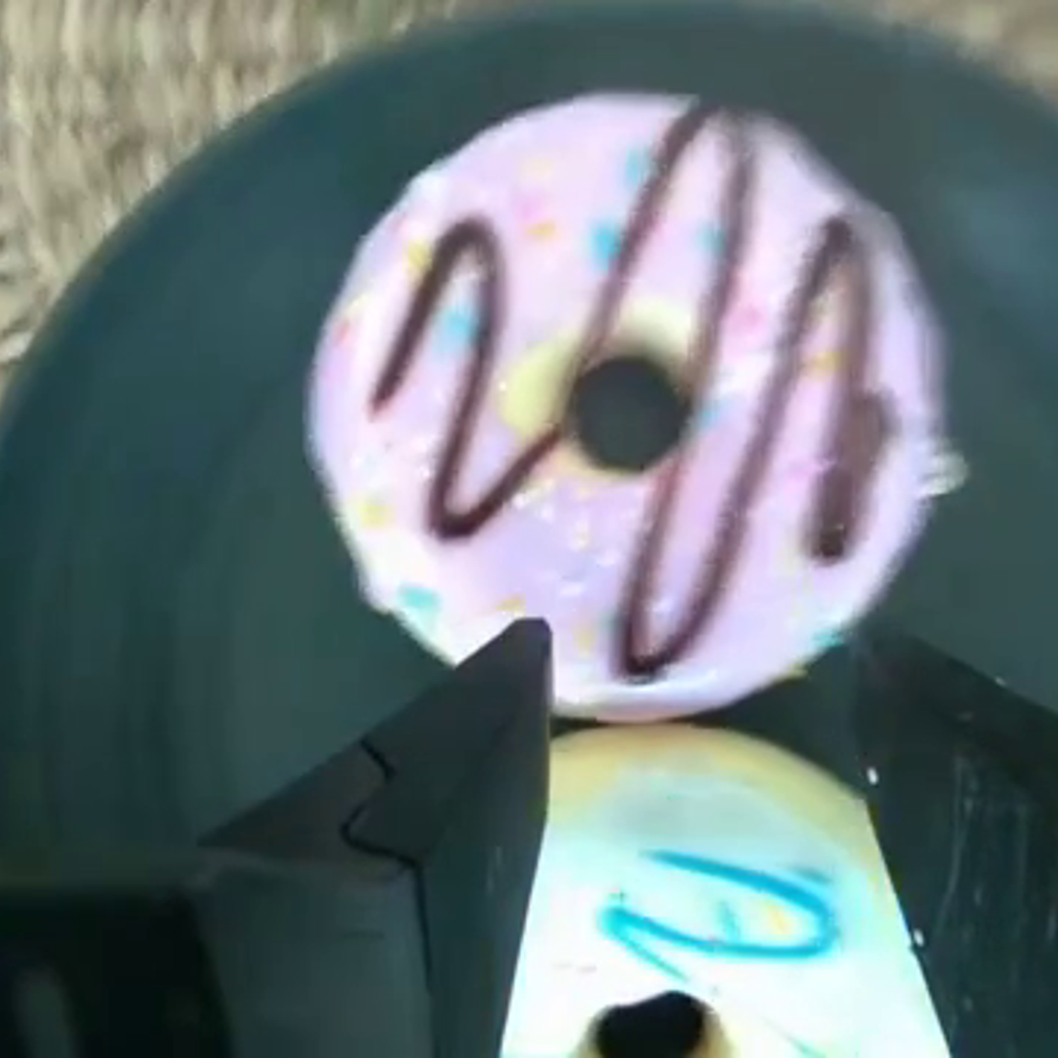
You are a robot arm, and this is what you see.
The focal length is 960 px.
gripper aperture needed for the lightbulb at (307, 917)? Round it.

Can't see any lightbulb

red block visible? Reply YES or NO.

NO

Locate the pink donut and estimate the distance from the camera (m).

(627, 404), 0.12 m

